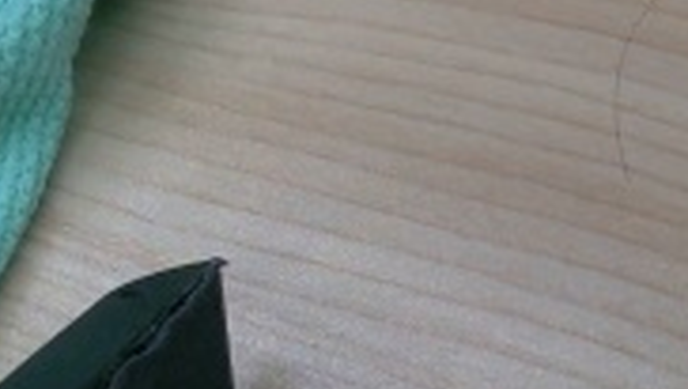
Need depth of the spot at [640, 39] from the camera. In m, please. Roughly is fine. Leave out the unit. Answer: 0.12
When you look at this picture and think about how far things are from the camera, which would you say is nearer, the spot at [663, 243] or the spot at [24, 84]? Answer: spot at [663, 243]
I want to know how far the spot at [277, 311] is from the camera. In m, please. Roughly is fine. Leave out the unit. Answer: 0.11
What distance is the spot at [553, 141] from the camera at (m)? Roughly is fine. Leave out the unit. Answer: 0.12
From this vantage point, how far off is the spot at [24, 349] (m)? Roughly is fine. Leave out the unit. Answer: 0.11
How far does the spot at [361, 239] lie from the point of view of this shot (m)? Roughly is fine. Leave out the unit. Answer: 0.11
